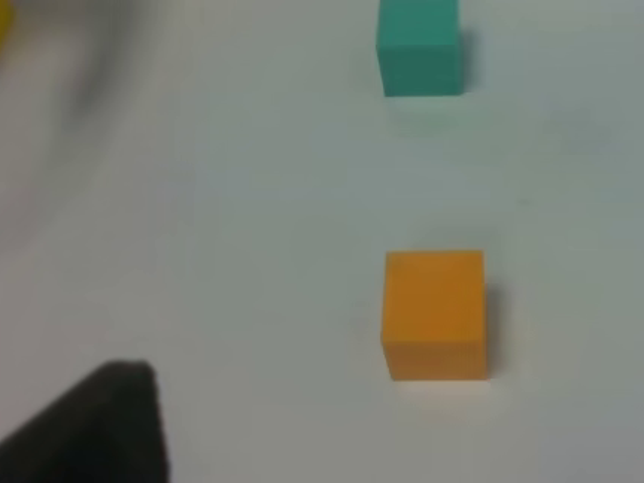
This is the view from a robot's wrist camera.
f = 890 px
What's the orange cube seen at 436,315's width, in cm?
4.1 cm

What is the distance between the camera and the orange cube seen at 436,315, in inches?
13.7 in

